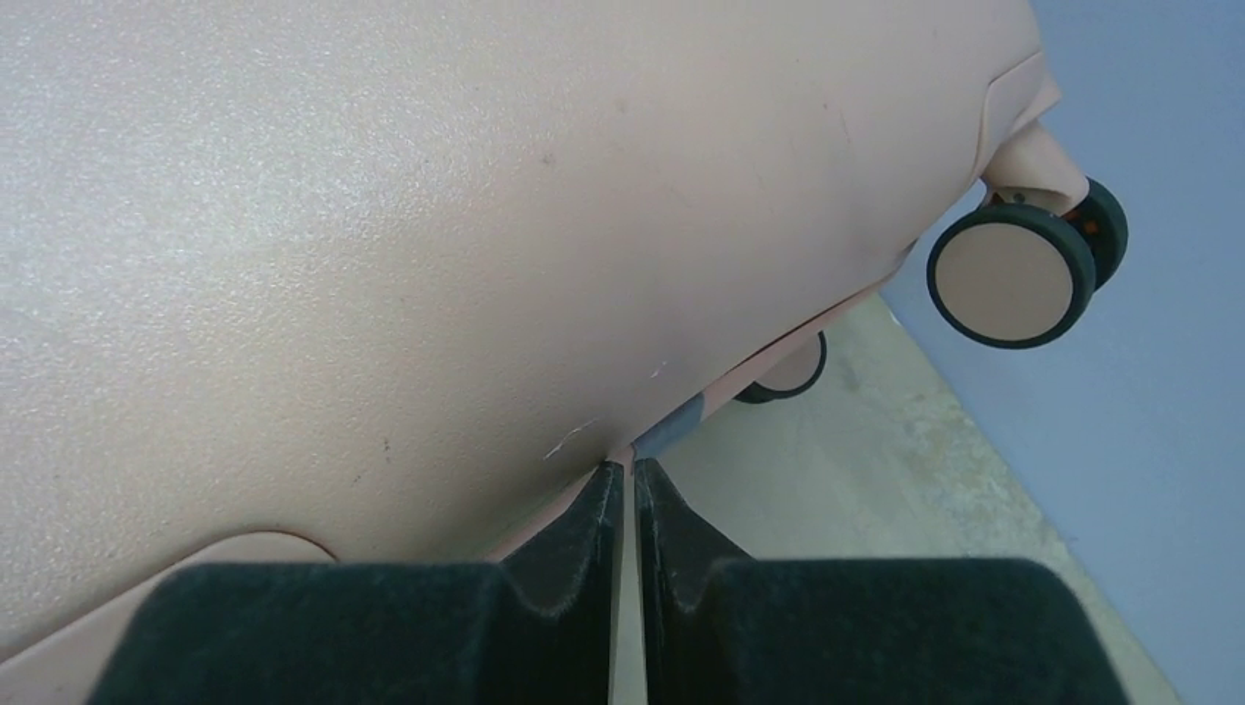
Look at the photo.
From the image, the width of the wheel seen at (1009, 268) is estimated at 4.8 cm.
